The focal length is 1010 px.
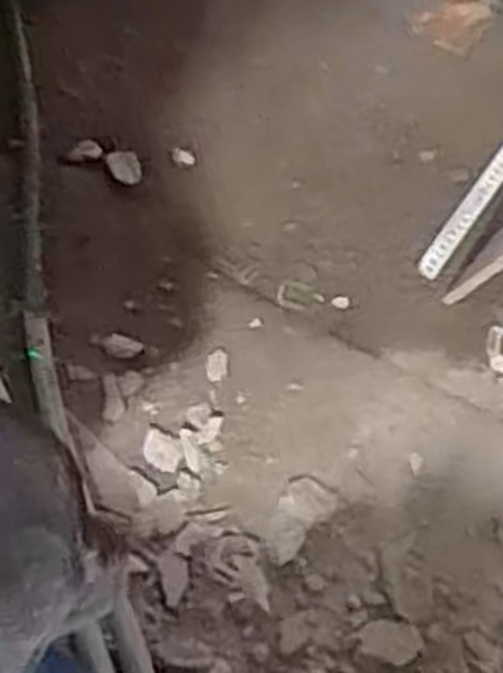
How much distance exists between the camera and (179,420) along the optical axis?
84.8cm

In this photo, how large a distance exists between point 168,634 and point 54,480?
426 mm

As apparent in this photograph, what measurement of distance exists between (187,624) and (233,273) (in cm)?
30.4

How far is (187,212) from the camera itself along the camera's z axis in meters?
0.945

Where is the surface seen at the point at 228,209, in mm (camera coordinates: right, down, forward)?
(-22, -120, 952)

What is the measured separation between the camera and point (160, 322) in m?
0.878

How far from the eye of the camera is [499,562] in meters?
0.829

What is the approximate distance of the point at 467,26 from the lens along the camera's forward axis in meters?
1.083

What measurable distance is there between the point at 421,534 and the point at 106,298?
32.6 cm

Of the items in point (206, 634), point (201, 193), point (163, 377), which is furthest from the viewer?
point (201, 193)

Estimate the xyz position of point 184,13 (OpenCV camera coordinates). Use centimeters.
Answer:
(-7.3, -35.0, 107.2)

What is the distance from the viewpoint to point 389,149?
1.010 m

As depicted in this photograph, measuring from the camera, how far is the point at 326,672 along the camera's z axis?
0.776 meters

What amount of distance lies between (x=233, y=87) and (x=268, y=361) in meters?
0.308

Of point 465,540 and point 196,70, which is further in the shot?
point 196,70

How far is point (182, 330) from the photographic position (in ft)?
2.888

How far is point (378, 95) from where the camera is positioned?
3.412 feet

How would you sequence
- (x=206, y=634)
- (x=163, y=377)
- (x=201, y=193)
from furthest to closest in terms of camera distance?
(x=201, y=193) > (x=163, y=377) > (x=206, y=634)

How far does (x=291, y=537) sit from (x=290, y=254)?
0.865ft

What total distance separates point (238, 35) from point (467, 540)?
1.835 ft

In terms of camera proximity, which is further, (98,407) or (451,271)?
(451,271)

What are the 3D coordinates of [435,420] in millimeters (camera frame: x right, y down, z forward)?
(159, 71, 885)

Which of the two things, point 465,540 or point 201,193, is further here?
point 201,193
